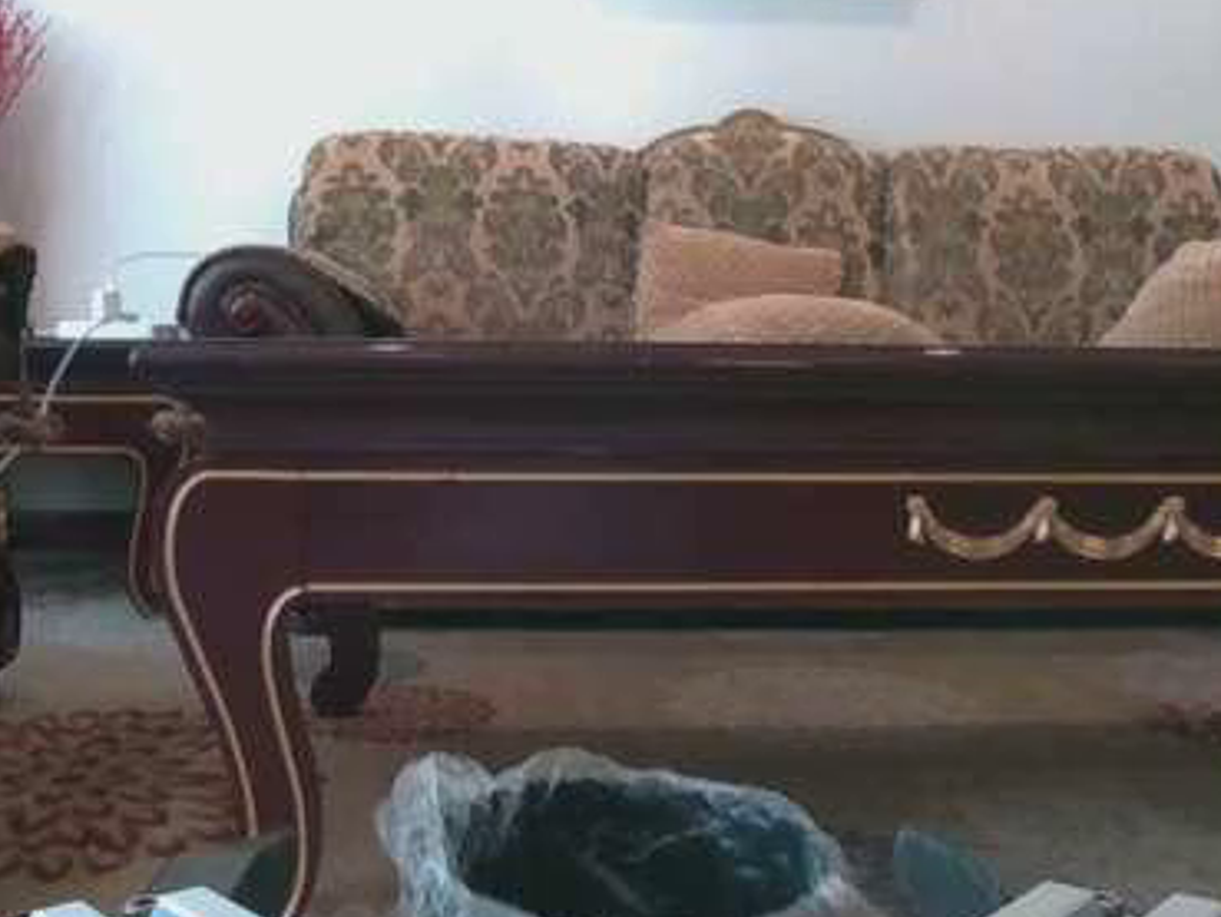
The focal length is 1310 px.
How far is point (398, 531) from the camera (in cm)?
106.0
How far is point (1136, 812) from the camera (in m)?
1.440
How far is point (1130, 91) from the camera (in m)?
3.121
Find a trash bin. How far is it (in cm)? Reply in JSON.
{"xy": [557, 862], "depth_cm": 76.4}
